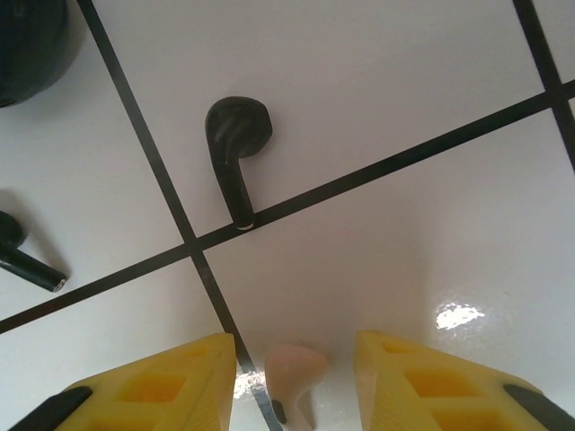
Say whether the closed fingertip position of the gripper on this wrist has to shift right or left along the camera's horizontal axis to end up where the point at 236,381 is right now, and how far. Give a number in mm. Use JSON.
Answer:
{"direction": "left", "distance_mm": 17}

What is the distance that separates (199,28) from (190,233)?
56 mm

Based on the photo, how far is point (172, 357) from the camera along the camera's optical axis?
76 millimetres

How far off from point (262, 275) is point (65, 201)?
64 mm

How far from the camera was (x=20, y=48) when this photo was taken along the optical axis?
8.5cm

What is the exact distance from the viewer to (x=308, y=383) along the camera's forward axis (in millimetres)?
98

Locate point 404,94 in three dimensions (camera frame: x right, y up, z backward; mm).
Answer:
(30, 31, -89)

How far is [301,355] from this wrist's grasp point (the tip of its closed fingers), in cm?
0.4

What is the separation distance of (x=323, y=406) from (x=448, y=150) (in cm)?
7.9

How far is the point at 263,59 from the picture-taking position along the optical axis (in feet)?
0.303

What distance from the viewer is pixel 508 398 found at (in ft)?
0.193

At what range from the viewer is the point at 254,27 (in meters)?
0.092

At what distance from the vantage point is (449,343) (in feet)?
0.313

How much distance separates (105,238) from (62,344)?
0.129 feet

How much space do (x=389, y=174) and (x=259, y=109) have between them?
3.7 centimetres

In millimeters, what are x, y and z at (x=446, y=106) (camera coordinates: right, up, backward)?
(40, 28, -88)

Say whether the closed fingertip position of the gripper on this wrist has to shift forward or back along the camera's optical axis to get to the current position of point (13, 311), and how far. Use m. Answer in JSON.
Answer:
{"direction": "forward", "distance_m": 0.021}

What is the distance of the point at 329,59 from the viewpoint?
0.296 feet

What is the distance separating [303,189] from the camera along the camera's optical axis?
0.313 ft

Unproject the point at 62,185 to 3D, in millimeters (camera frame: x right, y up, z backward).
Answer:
(-67, 10, -105)

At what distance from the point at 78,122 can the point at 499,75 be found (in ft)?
0.372

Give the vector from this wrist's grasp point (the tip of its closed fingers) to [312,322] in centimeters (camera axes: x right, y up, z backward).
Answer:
(0.5, 0.5, -0.7)
